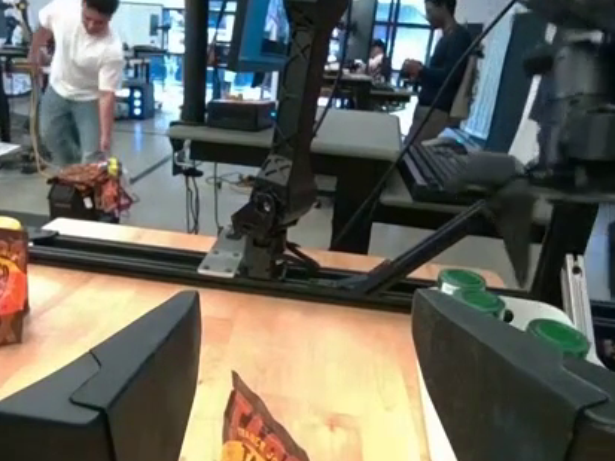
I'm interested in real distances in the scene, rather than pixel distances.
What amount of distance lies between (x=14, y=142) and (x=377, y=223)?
15.887 feet

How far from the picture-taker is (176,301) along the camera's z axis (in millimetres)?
96

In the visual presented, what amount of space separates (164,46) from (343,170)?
4517mm

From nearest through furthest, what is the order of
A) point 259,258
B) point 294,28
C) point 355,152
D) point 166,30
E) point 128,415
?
point 128,415 < point 294,28 < point 259,258 < point 355,152 < point 166,30

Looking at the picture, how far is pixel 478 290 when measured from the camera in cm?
46.1

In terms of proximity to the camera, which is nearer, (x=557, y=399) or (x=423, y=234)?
(x=557, y=399)

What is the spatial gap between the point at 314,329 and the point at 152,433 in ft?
1.692

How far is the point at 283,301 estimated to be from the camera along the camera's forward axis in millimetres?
637

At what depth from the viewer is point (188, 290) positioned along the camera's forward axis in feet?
2.075

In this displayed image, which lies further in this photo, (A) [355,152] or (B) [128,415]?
(A) [355,152]

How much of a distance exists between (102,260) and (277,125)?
1.026 ft

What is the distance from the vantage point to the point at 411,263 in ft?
2.071

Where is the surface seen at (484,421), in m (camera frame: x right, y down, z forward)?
(0.028, 0.031, 0.080)

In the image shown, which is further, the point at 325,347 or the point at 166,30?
the point at 166,30

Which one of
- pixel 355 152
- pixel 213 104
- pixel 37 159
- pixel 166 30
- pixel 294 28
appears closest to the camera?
pixel 294 28

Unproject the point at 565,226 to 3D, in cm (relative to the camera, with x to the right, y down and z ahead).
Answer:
(30.4, -0.4, 60.7)

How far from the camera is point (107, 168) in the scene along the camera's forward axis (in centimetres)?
287.0

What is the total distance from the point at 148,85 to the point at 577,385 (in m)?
5.577

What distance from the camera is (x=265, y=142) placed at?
942 mm

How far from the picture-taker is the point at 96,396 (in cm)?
5.8

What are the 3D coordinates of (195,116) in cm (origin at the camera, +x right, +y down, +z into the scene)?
(-23.4, -23.7, 98.9)

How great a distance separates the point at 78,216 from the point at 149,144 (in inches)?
91.85

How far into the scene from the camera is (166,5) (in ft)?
15.239
